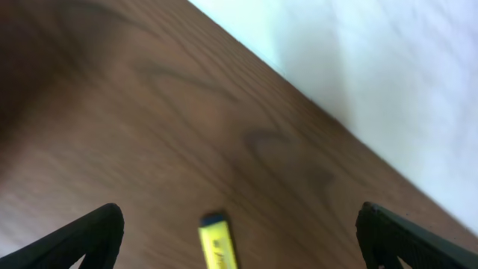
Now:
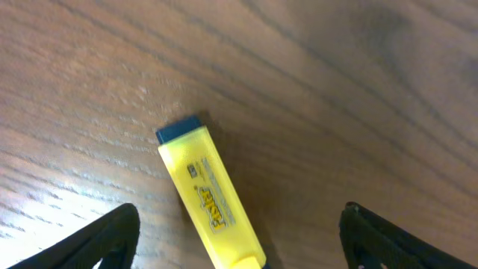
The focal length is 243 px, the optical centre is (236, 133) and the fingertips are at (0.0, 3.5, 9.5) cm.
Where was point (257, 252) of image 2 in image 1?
out of view
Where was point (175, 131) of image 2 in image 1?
[209, 220]
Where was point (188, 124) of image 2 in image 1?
[217, 218]
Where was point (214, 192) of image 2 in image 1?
[224, 257]
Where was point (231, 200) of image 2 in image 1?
[232, 263]
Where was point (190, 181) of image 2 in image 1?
[213, 249]
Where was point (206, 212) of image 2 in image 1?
[218, 266]
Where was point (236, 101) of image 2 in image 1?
[241, 207]
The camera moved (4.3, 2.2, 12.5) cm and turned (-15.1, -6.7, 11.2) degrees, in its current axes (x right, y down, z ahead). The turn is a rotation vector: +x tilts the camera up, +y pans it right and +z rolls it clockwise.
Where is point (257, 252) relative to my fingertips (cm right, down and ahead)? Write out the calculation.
Same point in image 1: out of view, so can't triangulate
Depth ~ 11.9 cm
Right of the camera = (x - centre x) * depth / focal length = (257 - 236) * 11.9 / 243 = 1.0 cm
Down from the camera = (y - centre y) * depth / focal length = (252 - 133) * 11.9 / 243 = 5.8 cm
Offset = (right, down, depth) - fingertips = (1.0, 5.8, 11.9) - (0.0, 3.5, 9.5) = (1.0, 2.3, 2.4) cm
If I closed now, would that point be between the fingertips? no
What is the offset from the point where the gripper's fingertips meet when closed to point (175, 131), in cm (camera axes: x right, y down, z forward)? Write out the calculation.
Same point in image 1: (209, 220)
Lens distortion: small
Without the rotation = (209, 220) rotated by (15.1, 6.7, -11.2) degrees = (249, 153)
Shift in x = 249 - 175 = 74 px
Pixels from centre = 249 - 236 = 13 px
Depth = (focal length * move right - pixels from centre * move ahead) / shift = (243 * 4.3 - 13 * 12.5) / 74 = (1044.9 - 162.5) / 74 = 882.4 / 74 = 11.9 cm
Right of the camera = (x - centre x) * depth / focal length = (175 - 236) * 11.9 / 243 = -3.0 cm
Down from the camera = (y - centre y) * depth / focal length = (131 - 133) * 11.9 / 243 = -0.1 cm
Offset = (right, down, depth) - fingertips = (-3.0, -0.1, 11.9) - (0.0, 3.5, 9.5) = (-3.0, -3.6, 2.4) cm
If I closed now, would that point be between the fingertips? no
